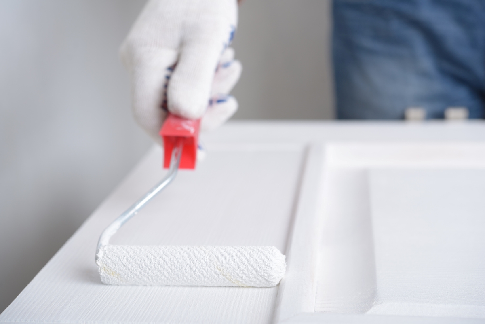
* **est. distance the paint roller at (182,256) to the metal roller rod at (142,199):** 74 mm
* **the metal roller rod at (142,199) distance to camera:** 444 mm
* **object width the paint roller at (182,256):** 106 mm
